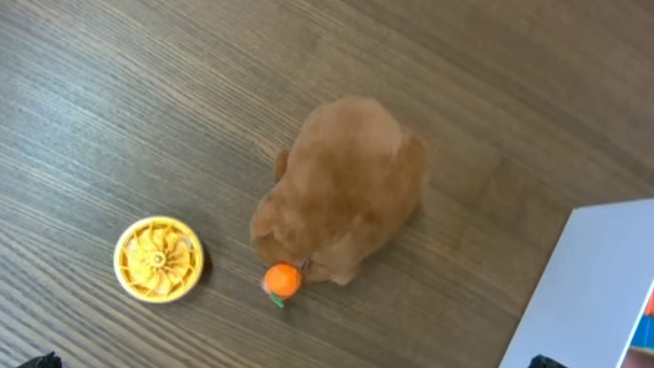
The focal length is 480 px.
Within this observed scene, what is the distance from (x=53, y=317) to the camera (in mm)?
274

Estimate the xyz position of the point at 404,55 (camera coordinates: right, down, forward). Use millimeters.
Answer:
(56, -95, 364)

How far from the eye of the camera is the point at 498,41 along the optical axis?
0.387m

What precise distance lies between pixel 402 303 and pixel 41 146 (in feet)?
0.845

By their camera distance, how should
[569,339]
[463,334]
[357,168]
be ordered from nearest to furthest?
[357,168] → [569,339] → [463,334]

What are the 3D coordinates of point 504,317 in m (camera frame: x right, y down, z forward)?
(0.129, 0.098, 0.351)

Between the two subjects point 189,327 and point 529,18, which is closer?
point 189,327

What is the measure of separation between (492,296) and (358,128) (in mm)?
179

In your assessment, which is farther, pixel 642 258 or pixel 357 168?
pixel 642 258

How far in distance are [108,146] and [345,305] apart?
0.187 m

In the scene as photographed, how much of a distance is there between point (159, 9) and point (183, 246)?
0.162 metres

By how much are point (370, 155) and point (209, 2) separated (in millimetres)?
171

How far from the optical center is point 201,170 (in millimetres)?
311

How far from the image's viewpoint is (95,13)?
1.013 ft

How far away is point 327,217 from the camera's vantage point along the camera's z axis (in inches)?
9.84

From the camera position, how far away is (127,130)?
0.302 meters

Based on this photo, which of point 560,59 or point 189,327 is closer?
point 189,327

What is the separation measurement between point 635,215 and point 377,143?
19.1 cm

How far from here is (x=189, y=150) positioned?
1.019ft

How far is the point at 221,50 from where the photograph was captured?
0.327m

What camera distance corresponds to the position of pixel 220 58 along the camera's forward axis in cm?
32.6

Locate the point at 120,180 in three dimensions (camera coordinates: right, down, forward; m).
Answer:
(-0.132, -0.002, 0.296)

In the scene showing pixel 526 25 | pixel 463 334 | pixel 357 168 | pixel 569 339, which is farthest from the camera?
pixel 526 25
